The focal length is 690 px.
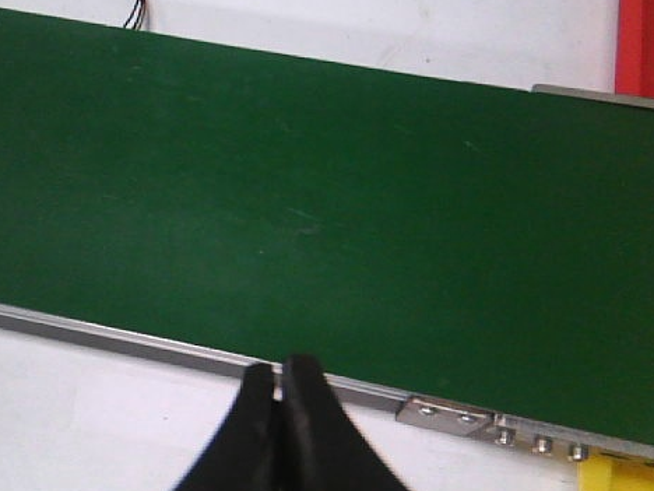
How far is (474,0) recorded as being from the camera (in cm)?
43.3

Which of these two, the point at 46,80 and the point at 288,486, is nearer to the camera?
the point at 288,486

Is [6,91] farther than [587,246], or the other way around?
[6,91]

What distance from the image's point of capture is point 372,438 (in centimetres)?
34.3

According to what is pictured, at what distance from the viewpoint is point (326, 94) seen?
0.33 meters

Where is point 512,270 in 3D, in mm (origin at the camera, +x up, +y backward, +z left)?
(-11, -301, -78)

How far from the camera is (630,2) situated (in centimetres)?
39.4

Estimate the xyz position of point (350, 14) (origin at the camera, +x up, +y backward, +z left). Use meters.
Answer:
(0.144, -0.429, -0.014)

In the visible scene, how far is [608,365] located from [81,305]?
0.22 meters

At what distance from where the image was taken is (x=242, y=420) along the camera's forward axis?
9.2cm

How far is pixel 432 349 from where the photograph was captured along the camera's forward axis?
289 millimetres

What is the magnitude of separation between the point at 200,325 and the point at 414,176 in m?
0.12

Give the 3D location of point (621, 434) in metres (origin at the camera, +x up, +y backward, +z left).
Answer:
(-0.072, -0.279, -0.113)

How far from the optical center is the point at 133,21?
1.395 feet

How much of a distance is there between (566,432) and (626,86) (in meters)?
0.20

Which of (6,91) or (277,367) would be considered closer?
(277,367)

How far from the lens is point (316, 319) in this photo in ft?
0.96

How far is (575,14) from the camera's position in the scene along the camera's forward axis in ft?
1.41

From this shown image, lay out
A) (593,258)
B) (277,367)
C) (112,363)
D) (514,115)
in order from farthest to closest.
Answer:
(112,363), (514,115), (593,258), (277,367)

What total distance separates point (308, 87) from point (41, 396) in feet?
0.68

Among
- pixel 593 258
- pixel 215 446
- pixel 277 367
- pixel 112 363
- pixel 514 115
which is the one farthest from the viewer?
pixel 112 363

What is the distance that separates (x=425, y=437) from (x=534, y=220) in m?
0.12

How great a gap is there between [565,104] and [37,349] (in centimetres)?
28.9
